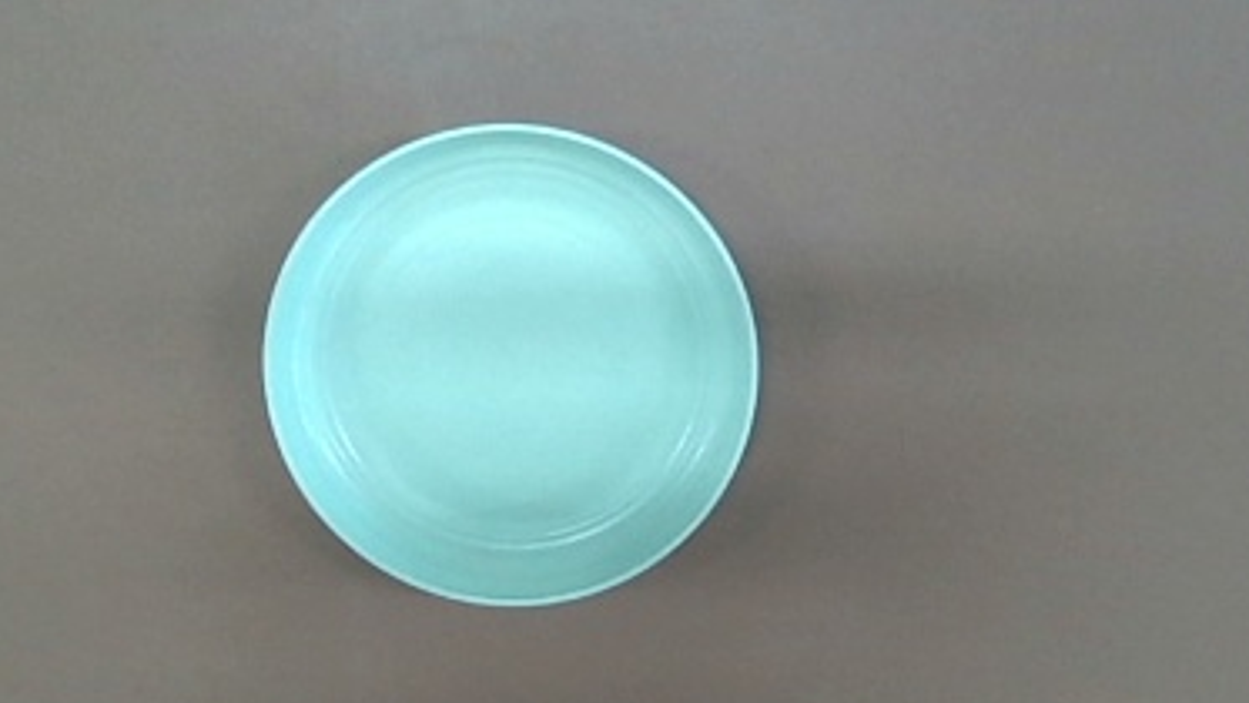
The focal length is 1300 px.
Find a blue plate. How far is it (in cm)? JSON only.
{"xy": [507, 323], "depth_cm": 53.6}
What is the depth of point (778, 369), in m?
0.541
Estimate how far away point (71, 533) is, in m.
0.571
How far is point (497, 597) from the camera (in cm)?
54.8
